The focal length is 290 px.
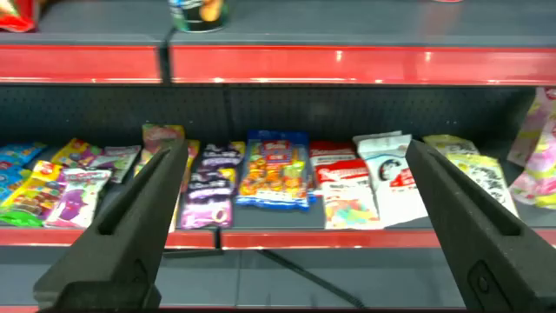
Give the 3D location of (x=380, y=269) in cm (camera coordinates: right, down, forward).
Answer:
(35.2, 36.8, 96.7)

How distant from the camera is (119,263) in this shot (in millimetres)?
70

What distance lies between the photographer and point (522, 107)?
2.390 ft

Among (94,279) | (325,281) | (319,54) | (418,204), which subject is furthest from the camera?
(325,281)

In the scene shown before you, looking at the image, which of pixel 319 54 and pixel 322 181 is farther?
pixel 322 181

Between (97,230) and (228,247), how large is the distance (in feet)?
1.89

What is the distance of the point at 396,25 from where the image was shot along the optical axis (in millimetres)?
356

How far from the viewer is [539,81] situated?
0.33 meters

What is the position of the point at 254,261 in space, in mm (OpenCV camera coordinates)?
(-75, 339, 971)

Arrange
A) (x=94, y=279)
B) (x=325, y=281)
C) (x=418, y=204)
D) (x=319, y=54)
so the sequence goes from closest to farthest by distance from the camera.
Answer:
1. (x=94, y=279)
2. (x=319, y=54)
3. (x=418, y=204)
4. (x=325, y=281)

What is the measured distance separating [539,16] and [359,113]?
40.7 cm

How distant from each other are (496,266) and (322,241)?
57.9 cm

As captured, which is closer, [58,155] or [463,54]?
[463,54]

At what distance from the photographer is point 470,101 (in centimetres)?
73.2

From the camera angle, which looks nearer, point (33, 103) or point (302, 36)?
point (302, 36)

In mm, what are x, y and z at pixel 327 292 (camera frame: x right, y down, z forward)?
(166, 422, 918)

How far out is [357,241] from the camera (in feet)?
2.08

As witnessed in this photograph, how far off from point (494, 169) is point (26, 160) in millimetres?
1228

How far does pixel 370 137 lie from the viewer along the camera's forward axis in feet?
2.49

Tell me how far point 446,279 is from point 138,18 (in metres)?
1.11

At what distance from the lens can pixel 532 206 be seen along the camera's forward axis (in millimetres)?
669

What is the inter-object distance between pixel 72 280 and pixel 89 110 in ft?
2.77

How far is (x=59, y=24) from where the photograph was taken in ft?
1.16
